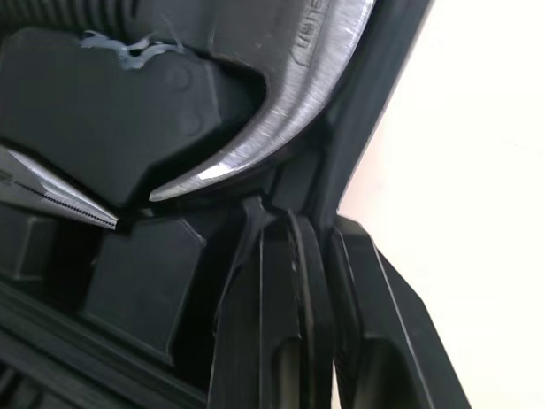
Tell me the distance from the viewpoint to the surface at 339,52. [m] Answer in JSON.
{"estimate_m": 0.079}
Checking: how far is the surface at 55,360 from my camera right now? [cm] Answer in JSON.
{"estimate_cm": 9.3}
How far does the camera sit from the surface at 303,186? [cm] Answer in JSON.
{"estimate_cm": 9.0}
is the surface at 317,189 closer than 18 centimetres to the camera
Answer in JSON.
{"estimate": true}
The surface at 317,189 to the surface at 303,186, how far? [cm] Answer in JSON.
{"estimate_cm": 0.4}
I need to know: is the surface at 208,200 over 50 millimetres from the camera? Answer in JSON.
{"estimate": true}
